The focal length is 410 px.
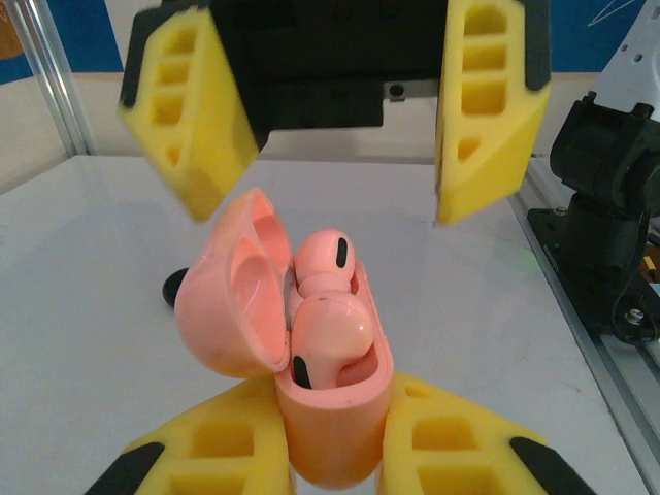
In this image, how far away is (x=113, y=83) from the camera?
68.5cm

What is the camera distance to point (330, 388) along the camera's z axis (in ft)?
0.23

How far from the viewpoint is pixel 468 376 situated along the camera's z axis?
0.949 feet

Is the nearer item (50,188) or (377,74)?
(377,74)

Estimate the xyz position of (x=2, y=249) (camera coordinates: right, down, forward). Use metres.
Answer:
(-0.369, 0.002, 0.451)

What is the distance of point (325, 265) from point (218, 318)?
0.04 meters

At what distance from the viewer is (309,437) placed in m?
0.07

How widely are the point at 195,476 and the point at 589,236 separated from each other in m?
0.40

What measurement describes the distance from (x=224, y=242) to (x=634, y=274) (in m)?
0.41

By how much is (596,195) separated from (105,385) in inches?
15.99

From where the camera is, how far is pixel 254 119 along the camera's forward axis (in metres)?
0.16

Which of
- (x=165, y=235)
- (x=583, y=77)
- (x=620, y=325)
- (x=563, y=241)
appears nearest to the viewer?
(x=620, y=325)

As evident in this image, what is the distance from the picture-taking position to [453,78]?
10.4cm

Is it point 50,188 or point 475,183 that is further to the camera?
point 50,188

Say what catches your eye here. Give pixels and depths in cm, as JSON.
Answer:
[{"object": "pink charging case", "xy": [332, 418], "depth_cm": 6.4}, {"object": "lid", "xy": [232, 299], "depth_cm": 6.1}]

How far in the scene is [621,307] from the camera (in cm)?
33.0

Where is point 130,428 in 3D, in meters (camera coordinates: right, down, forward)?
(-0.131, 0.118, 0.262)

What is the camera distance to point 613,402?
0.881ft
